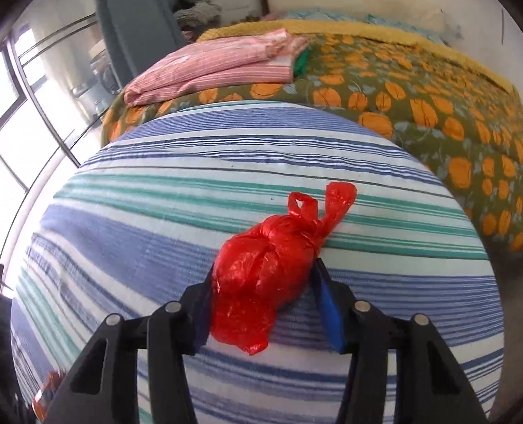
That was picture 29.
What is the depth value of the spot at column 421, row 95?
21.9 centimeters

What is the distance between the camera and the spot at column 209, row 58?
27.3 centimeters

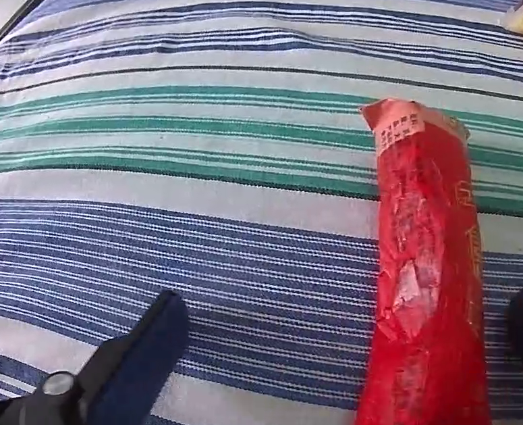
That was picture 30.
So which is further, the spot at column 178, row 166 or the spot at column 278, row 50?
The spot at column 278, row 50

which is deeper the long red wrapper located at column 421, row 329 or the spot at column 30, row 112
The spot at column 30, row 112

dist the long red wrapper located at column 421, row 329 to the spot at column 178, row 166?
10.8 centimeters

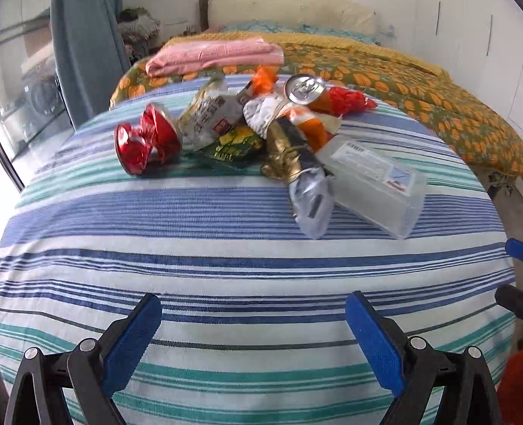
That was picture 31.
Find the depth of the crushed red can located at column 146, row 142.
16.7 centimeters

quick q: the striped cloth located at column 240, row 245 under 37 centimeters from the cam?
Yes

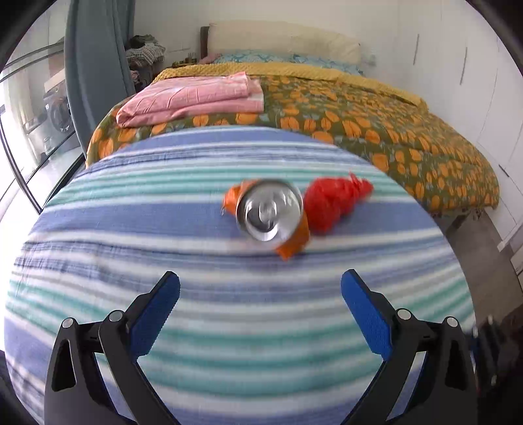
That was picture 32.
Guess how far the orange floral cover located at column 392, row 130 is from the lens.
41.5 centimeters

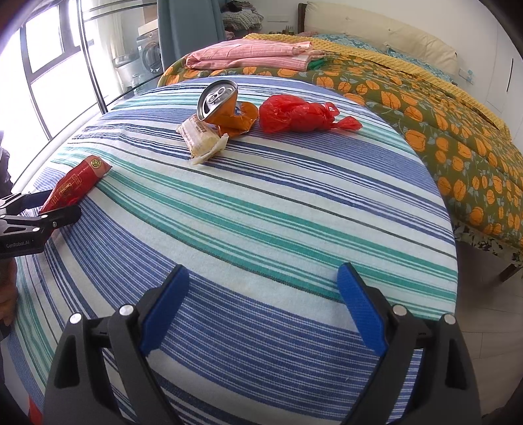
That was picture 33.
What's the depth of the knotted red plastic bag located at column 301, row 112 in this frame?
19.4 centimeters

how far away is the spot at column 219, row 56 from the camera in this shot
41.5 centimeters

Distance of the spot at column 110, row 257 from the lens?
12.0 centimeters

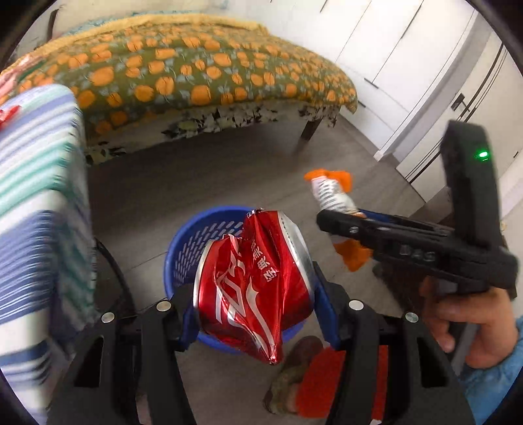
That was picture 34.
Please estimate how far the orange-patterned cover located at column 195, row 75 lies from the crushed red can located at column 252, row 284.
46.6 centimeters

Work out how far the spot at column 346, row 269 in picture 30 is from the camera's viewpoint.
12.2 centimeters

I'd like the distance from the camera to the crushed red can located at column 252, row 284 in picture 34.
9.2 centimeters

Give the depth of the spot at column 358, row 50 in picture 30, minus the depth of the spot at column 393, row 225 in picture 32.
-3.1 centimeters

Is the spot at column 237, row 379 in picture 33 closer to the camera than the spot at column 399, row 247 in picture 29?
Yes

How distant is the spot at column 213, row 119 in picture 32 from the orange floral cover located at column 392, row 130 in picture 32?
45.7 centimeters

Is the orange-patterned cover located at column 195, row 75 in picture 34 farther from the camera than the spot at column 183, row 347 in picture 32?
Yes

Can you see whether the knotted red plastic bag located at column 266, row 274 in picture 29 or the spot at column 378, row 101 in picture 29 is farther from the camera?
The spot at column 378, row 101 in picture 29

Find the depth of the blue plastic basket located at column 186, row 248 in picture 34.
34.5 centimeters

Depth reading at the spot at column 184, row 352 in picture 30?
11.4 centimeters

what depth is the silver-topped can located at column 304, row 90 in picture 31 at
25.8 centimeters

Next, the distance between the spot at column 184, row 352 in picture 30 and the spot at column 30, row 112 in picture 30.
16.2 centimeters

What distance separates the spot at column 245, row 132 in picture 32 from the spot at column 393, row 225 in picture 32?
29.1 centimeters

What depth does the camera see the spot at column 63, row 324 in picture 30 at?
12.8 centimeters

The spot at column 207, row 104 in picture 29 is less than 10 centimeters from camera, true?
No

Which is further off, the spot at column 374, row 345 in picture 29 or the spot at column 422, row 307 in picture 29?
The spot at column 422, row 307 in picture 29

